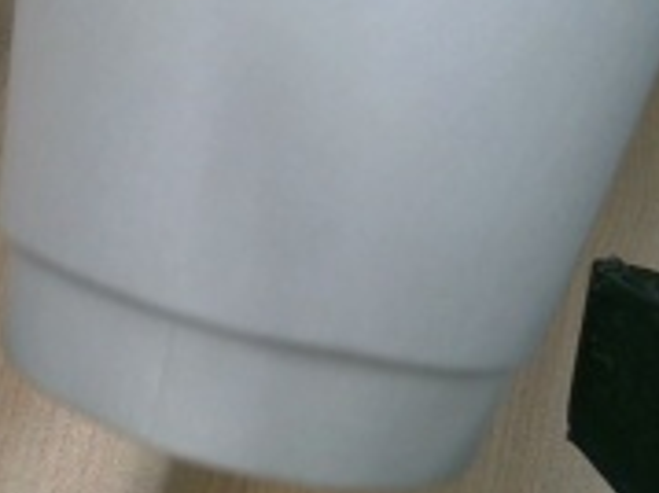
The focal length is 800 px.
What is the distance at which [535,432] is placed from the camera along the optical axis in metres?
0.177

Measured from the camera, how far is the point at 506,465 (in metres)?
0.173

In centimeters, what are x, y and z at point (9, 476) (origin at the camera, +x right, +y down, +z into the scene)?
(-6.6, 4.8, 15.6)

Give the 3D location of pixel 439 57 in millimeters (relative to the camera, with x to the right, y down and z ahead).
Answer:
(10, -18, 80)

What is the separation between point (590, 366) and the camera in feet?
0.335

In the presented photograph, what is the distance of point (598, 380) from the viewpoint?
0.330 ft

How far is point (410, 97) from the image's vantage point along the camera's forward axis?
3.18 inches

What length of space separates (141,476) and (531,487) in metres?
0.080

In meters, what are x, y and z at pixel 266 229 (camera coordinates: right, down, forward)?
(-0.007, -0.002, 0.083)

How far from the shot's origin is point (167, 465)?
163 millimetres

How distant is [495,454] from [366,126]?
112 millimetres

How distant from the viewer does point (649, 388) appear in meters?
0.093

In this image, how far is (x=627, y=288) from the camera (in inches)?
3.76

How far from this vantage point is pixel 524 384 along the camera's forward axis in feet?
0.598
